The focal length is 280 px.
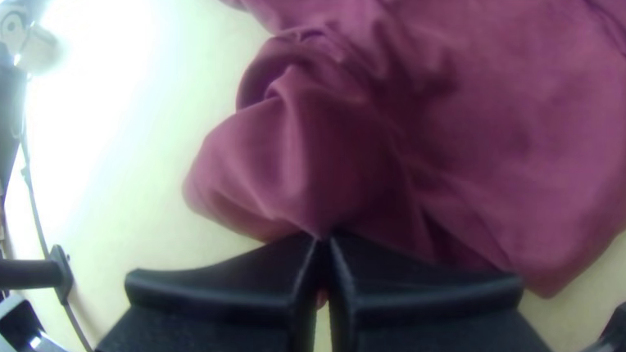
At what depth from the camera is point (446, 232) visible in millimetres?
113

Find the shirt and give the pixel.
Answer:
(301, 160)

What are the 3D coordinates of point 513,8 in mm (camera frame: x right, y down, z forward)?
(130, -108, 124)

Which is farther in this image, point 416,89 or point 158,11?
point 158,11

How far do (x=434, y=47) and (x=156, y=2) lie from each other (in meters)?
0.240

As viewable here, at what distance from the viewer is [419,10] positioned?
13.5 cm

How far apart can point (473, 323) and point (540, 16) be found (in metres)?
0.198

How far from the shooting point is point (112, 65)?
195mm

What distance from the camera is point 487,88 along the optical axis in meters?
0.122

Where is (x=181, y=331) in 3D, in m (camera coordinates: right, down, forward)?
(-0.021, 0.025, 0.037)

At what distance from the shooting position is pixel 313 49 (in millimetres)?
130

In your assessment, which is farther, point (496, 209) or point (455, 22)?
point (455, 22)

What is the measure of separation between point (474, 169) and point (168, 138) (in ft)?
0.576

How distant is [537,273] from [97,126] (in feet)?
1.038

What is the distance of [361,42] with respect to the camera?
0.428 feet

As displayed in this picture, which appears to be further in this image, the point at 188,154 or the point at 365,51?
the point at 188,154

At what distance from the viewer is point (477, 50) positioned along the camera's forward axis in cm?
12.6

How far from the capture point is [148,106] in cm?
17.2
